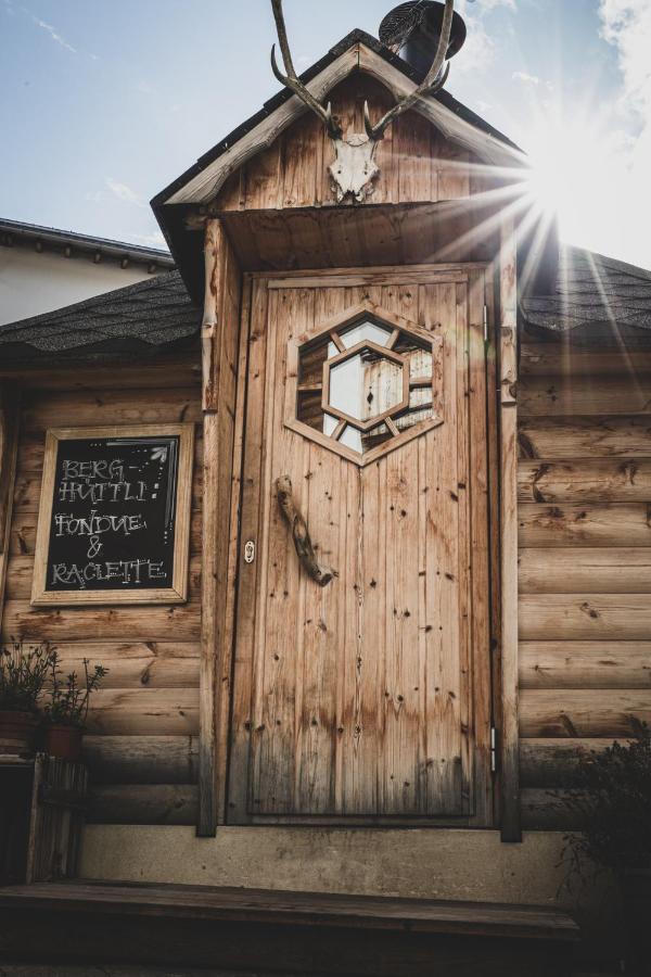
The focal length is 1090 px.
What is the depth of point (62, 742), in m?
5.859
